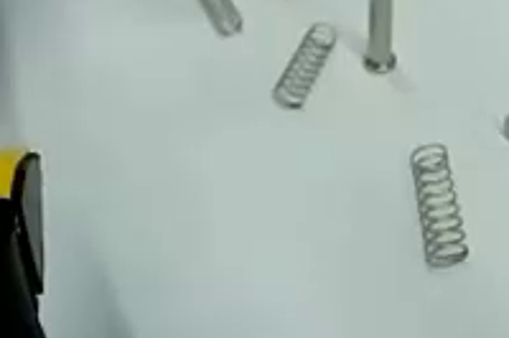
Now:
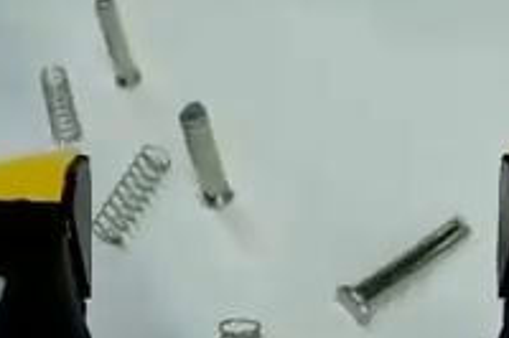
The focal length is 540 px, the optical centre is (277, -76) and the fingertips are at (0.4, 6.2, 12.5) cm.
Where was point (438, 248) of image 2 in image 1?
out of view
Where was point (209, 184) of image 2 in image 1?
[377, 51]
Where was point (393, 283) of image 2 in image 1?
out of view
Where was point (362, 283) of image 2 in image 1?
out of view
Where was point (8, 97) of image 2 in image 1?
[159, 3]
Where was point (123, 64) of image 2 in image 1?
out of view
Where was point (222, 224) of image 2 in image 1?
[388, 85]
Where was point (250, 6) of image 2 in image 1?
out of view
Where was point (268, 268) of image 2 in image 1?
[434, 114]
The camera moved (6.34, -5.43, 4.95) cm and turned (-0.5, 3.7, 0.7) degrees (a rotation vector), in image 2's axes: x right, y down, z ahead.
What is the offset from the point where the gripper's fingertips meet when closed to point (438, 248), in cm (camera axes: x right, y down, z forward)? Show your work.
Same point in image 1: out of view, so can't triangulate
Depth ≈ 18.3 cm
Right of the camera ≈ 6.5 cm
Down from the camera ≈ 13.2 cm
Offset = (right, down, depth) - fingertips = (6.5, 13.2, 18.3) - (0.4, 6.2, 12.5) = (6.1, 7.0, 5.8) cm
Between the fingers? no
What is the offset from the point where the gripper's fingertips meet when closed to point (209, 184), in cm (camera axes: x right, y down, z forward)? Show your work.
Same point in image 1: (377, 51)
Lens distortion: too large to triangulate
Depth ≈ 21.3 cm
Right of the camera ≈ -2.9 cm
Down from the camera ≈ 11.3 cm
Offset = (right, down, depth) - fingertips = (-2.9, 11.3, 21.3) - (0.4, 6.2, 12.5) = (-3.3, 5.1, 8.8) cm
Between the fingers? no
